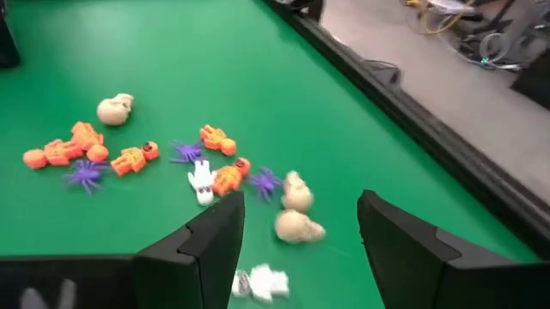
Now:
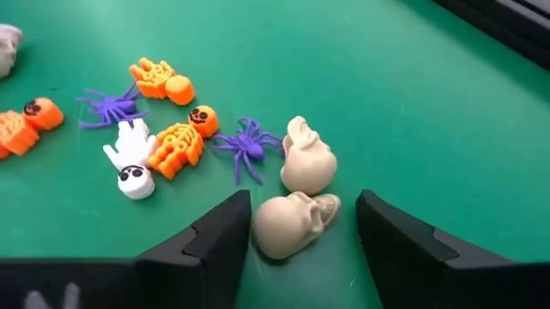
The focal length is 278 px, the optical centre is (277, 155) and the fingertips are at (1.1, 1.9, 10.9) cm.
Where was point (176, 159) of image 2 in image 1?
[228, 186]
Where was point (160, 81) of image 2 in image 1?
[217, 140]
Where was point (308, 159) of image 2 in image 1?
[299, 193]
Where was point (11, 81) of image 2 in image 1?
[124, 128]
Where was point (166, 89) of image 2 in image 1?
[221, 145]
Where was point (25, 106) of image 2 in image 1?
[143, 145]
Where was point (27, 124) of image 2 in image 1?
[143, 155]
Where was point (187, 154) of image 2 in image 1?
[234, 184]
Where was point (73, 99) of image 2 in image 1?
[167, 144]
